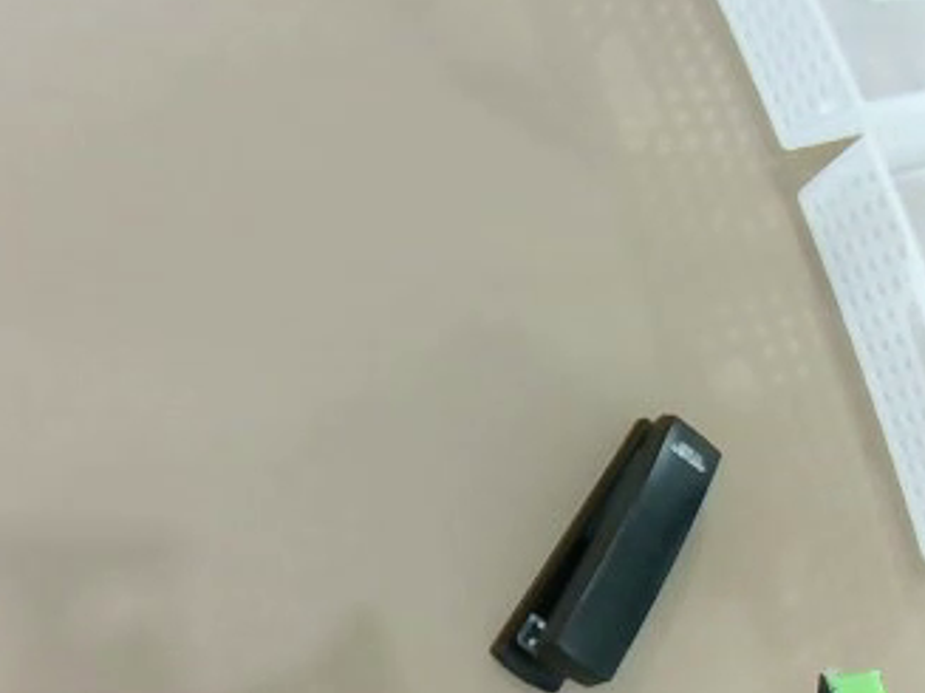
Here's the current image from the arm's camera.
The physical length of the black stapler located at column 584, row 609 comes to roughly 12.0 cm.
